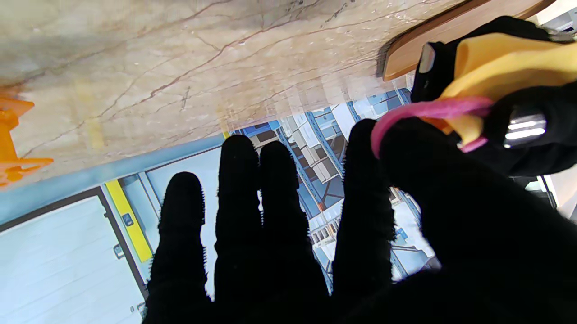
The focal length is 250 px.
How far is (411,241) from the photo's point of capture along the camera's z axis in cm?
62.5

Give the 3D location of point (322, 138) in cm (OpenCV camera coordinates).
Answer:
(8.7, -5.7, 61.5)

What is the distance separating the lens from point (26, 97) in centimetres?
17.6

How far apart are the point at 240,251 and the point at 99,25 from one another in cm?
15.5

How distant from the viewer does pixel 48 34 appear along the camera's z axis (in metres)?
0.135

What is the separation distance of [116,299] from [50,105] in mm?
305

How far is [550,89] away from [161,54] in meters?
0.230

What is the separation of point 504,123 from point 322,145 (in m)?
0.509

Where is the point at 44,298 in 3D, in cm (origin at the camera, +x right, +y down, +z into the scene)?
(-33.3, 18.7, 32.9)

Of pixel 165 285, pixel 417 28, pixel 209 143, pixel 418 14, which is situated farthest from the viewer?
pixel 209 143

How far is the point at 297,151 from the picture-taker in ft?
1.865

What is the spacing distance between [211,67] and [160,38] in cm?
6.5

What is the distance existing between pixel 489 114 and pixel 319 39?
0.666 feet

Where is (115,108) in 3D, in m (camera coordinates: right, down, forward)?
(-0.170, -0.052, 0.240)

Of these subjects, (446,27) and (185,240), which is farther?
(446,27)

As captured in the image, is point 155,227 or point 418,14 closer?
point 418,14

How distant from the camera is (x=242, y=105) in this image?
377mm

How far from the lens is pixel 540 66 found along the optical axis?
96mm

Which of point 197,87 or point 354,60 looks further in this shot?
point 354,60

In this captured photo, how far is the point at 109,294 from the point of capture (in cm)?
35.8

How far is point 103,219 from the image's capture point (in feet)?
1.248

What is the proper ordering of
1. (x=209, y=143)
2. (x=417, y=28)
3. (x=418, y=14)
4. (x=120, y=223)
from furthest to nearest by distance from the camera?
(x=209, y=143), (x=120, y=223), (x=417, y=28), (x=418, y=14)

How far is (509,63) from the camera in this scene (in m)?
0.095
